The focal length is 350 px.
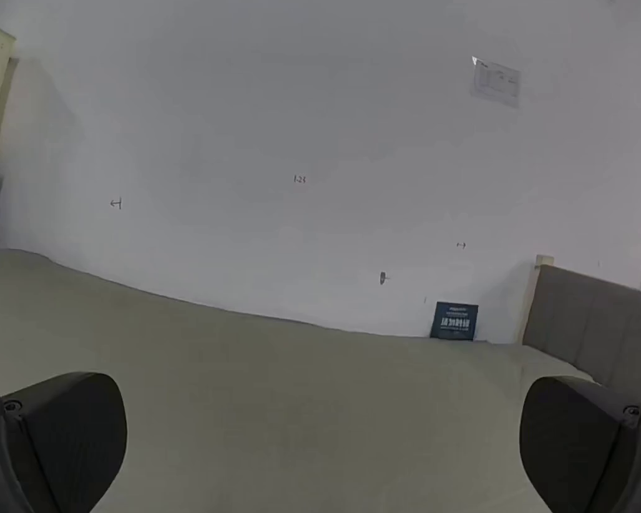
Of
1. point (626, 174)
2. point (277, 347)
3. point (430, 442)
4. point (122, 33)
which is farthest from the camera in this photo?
point (626, 174)

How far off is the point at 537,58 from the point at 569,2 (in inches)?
17.34

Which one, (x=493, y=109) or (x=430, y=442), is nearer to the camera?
(x=430, y=442)

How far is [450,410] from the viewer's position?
71.2 centimetres

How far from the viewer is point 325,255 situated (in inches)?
47.61

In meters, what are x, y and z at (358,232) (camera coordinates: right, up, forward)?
(0.130, 0.081, 1.203)

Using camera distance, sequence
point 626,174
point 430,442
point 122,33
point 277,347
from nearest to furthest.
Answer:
point 430,442 → point 277,347 → point 122,33 → point 626,174

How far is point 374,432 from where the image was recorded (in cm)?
61.5

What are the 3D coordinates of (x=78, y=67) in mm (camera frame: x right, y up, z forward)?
(-988, 717, 1066)

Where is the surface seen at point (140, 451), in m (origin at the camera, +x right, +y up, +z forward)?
(-0.258, -0.293, 0.433)

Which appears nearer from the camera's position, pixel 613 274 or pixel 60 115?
pixel 60 115

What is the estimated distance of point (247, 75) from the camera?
110.6 cm

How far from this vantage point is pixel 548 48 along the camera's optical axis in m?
1.118

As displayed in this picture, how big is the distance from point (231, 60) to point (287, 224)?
2.026ft

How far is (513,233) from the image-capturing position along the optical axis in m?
1.228

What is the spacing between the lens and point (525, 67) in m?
1.132

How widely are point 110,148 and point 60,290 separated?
555 millimetres

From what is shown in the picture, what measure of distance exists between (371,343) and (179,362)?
596 millimetres

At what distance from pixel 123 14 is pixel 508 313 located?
1.953 metres

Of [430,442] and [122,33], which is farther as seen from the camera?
[122,33]

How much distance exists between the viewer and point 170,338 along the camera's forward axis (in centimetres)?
83.4

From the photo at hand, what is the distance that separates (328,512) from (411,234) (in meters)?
0.959

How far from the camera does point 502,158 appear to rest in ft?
3.886
